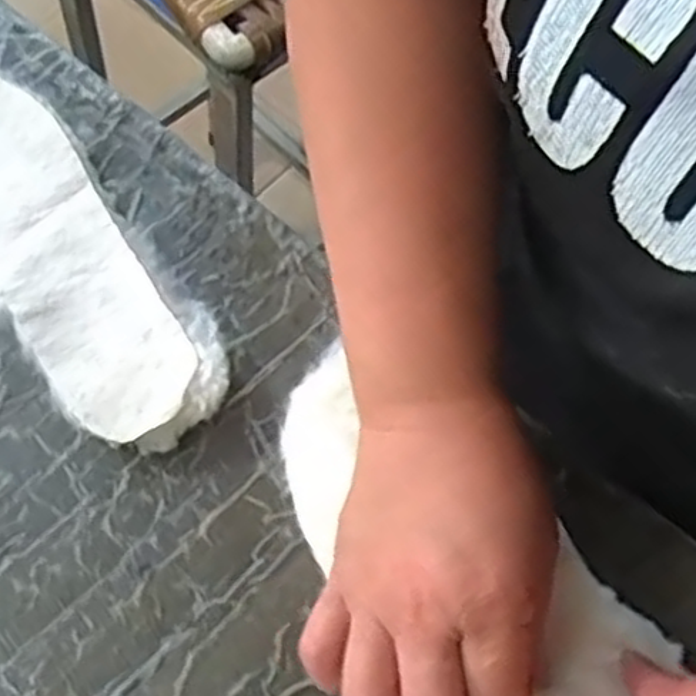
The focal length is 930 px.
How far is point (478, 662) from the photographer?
312 millimetres

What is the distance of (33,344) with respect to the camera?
41.6 cm

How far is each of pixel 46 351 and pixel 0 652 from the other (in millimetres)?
134

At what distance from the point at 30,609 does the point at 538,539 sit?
0.213 metres

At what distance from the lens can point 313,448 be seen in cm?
40.1

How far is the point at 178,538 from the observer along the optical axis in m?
0.399

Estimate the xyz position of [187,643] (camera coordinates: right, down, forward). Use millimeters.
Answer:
(-68, 124, 381)

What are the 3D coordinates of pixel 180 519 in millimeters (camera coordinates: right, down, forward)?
(-75, 76, 403)

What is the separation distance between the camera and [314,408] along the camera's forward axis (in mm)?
407

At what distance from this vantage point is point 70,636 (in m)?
0.378

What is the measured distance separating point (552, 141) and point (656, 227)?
0.120 feet

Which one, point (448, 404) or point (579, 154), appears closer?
point (579, 154)

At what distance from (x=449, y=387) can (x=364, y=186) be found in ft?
0.254

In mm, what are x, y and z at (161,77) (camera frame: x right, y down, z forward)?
(-258, -368, 1269)

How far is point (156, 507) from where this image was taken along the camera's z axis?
1.329ft

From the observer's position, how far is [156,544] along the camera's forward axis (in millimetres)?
397

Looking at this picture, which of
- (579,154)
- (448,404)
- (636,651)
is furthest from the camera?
(636,651)

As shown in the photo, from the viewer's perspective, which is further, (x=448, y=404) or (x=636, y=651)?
(x=636, y=651)

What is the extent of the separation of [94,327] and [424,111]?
0.186m

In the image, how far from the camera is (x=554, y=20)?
24.4cm

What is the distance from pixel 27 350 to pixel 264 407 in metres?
0.114

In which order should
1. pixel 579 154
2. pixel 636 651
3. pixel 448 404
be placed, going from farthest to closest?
pixel 636 651
pixel 448 404
pixel 579 154
